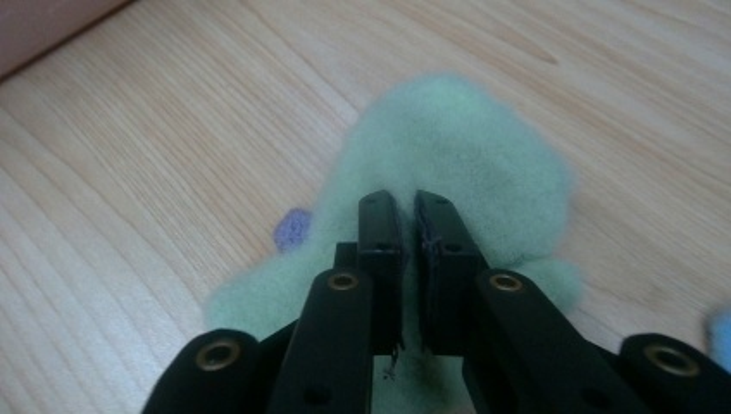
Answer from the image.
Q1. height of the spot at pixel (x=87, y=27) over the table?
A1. Its height is 0.000 m.

